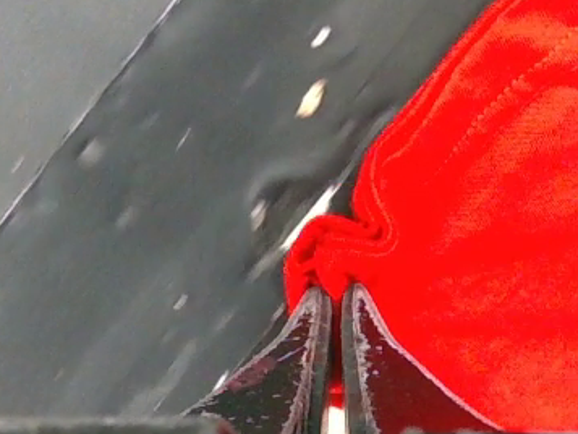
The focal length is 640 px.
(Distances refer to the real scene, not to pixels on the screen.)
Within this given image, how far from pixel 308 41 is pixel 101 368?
8.5cm

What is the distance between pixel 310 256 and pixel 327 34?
0.05 metres

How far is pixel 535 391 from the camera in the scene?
0.16m

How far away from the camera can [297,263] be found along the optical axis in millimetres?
143

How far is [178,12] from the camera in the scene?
128mm

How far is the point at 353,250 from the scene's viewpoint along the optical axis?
14.0cm

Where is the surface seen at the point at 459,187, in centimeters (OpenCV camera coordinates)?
(3.9, -0.7, 14.4)

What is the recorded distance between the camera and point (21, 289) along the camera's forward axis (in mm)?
138

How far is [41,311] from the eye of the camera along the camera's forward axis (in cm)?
14.0

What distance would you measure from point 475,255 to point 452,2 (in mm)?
58

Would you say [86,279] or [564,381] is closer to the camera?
[86,279]

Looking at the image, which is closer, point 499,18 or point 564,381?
point 499,18

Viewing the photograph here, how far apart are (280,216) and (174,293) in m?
0.03

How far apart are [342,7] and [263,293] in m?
0.07

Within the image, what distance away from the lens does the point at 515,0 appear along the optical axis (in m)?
0.14

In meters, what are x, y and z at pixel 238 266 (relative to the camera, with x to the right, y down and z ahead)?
(-0.011, 0.011, 0.144)

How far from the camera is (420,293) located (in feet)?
0.49

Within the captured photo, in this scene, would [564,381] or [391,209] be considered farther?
[564,381]

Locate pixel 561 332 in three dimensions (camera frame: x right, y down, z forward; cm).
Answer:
(7.0, 3.0, 15.7)

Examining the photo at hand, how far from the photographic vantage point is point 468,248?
5.81 inches
